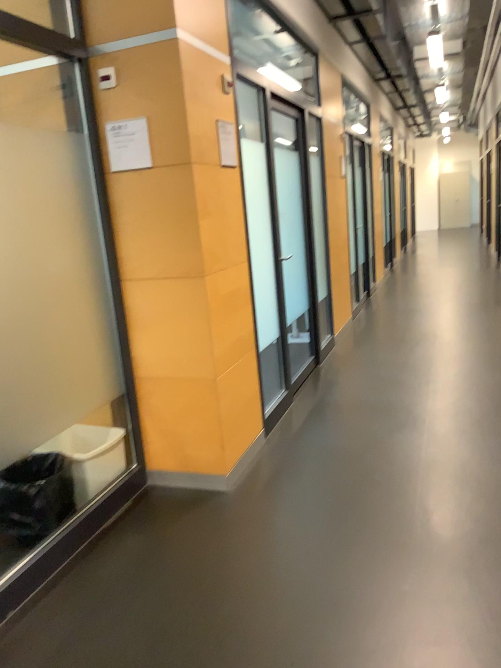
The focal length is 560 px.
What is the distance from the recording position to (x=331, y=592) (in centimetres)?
199

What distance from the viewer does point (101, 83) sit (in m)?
2.48

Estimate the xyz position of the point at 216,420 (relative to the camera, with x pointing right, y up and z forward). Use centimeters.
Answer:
(-17, -43, 272)

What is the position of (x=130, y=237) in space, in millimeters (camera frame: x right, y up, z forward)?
(-568, 444, 2611)

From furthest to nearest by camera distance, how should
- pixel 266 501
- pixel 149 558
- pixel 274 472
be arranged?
pixel 274 472 > pixel 266 501 > pixel 149 558

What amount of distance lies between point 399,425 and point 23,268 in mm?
2327

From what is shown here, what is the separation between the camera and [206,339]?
2.61m

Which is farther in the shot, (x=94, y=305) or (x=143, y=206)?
(x=94, y=305)

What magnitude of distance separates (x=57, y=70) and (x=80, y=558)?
7.06ft

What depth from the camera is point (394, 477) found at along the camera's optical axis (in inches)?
109

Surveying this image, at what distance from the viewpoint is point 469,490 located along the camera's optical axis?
101 inches

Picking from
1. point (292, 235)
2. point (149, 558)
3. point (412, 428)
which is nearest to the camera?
point (149, 558)

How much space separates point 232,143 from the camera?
2.84 m

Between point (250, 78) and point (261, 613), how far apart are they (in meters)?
2.78

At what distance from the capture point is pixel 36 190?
2.22 metres

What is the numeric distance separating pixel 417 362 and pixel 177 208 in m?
2.79

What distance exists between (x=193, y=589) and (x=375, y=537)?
0.77m

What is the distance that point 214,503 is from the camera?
106 inches

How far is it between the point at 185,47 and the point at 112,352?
145 cm

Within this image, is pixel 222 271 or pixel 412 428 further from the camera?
pixel 412 428

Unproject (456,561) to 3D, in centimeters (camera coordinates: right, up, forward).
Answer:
(77, -86, 210)

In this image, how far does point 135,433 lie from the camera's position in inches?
113

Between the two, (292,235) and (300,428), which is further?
(292,235)
